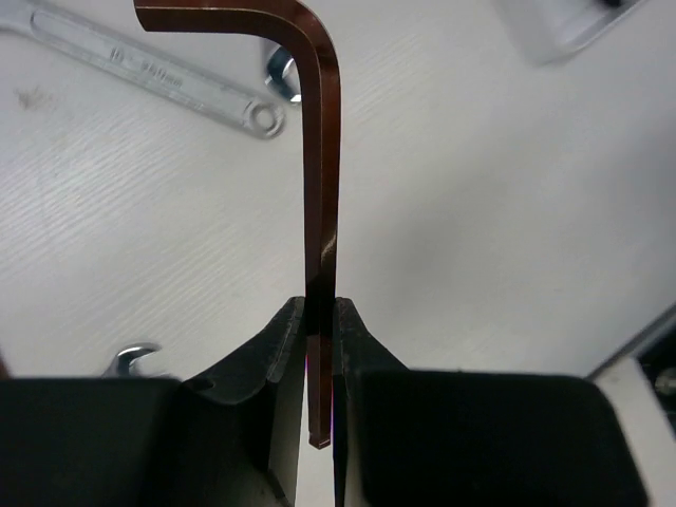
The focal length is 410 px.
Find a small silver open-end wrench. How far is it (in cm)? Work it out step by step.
Location: (191, 87)
Edges: (134, 82), (148, 47)
Size in pixels = sqrt((148 - 134)^2 + (82 - 47)^2) = 38 px
True size: about 2.4 cm
Depth = focal length * true size / size in pixels = 410 * 2.4 / 38 = 25.9 cm
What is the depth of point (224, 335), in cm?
30.2
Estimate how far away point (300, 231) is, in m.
0.30
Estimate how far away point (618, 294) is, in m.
0.38
